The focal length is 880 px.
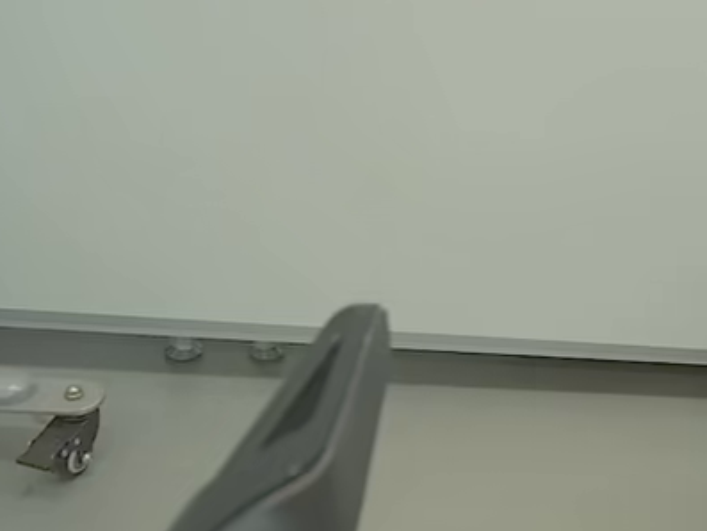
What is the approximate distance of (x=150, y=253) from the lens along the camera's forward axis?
897 millimetres

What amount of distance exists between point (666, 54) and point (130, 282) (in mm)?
562

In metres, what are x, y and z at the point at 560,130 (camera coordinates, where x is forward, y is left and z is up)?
(0.812, -0.198, 0.129)

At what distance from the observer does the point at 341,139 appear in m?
0.829

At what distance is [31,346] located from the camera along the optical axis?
1.001 m

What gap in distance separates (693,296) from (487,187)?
0.261m

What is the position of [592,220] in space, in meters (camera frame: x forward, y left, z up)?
(0.853, -0.242, 0.047)

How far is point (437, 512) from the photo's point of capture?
80.5 centimetres

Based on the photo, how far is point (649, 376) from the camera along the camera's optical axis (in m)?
1.003

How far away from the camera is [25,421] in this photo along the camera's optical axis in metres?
0.836

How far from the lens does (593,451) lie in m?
0.882

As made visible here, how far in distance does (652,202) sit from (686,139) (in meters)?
0.071

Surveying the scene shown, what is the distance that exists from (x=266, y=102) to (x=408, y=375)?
34.8cm

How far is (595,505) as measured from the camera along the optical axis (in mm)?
811

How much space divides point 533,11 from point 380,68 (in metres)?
0.146

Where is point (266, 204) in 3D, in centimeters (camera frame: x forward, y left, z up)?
(86.4, 7.7, 5.9)

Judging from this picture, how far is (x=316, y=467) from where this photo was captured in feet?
0.271

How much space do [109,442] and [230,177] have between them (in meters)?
0.280
